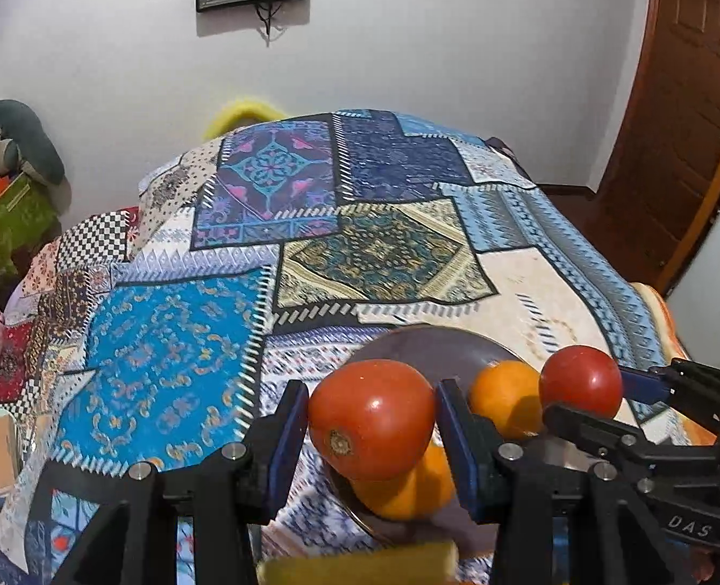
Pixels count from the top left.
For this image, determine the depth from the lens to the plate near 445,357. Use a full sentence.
Relative to the camera, the plate near 445,357 sits at a depth of 27.1 centimetres.
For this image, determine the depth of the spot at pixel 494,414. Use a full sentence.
Relative to the camera, the spot at pixel 494,414 sits at a depth of 20.4 centimetres.
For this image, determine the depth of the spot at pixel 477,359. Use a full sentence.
Relative to the camera, the spot at pixel 477,359 sits at a depth of 27.1 centimetres.
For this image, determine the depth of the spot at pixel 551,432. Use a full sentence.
Relative to the camera, the spot at pixel 551,432 sits at a depth of 13.0 centimetres.
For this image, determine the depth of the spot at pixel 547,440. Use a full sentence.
Relative to the camera, the spot at pixel 547,440 sits at a depth of 21.3 centimetres.
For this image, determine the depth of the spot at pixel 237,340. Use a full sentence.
Relative to the camera, the spot at pixel 237,340 sits at a depth of 29.1 centimetres.
